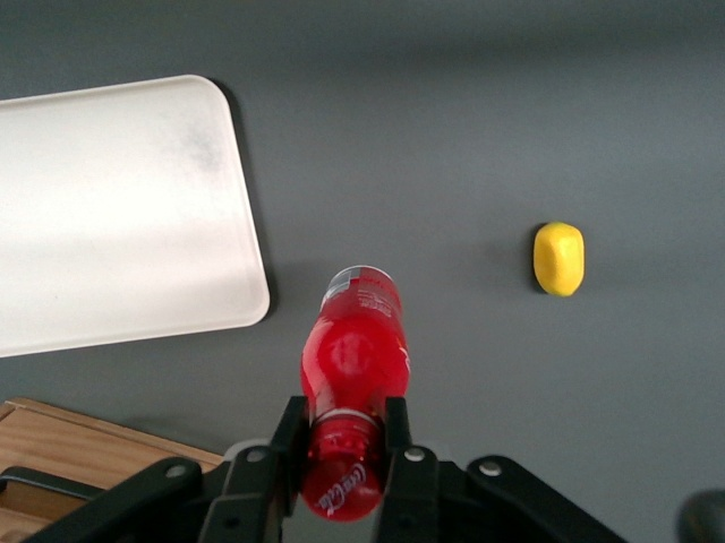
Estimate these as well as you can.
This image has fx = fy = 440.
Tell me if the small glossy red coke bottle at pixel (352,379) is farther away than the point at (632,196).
No
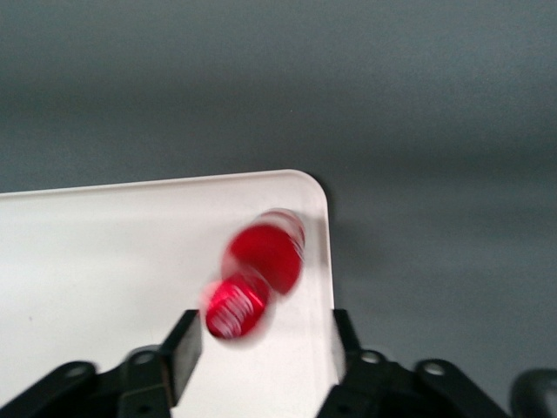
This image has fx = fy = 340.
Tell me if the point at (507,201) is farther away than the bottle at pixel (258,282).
Yes
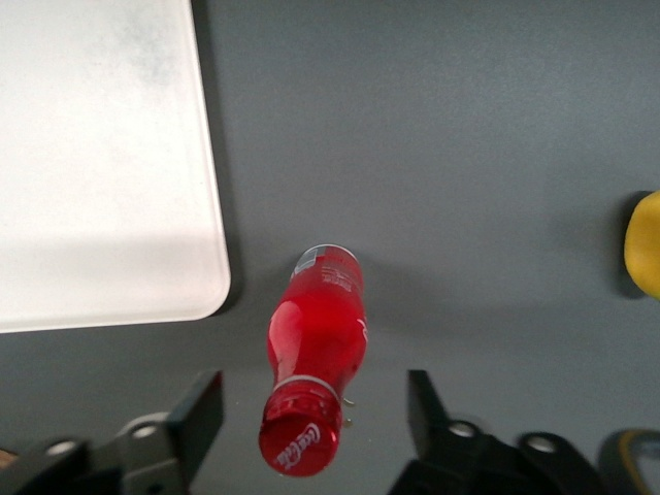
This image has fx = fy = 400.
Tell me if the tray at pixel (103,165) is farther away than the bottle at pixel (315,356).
Yes
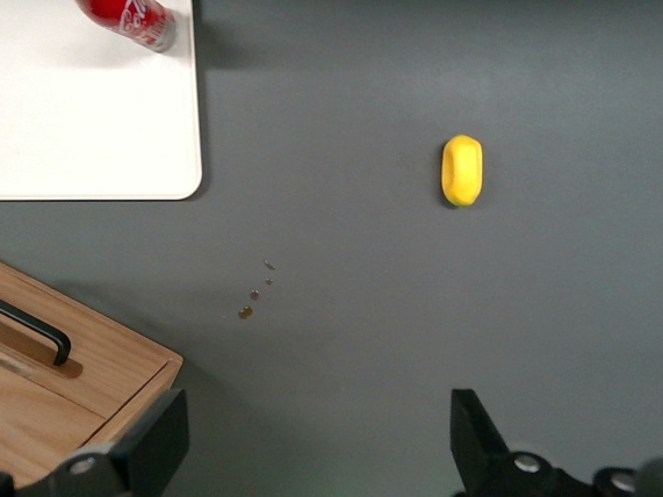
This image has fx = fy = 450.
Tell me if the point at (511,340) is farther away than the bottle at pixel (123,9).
Yes
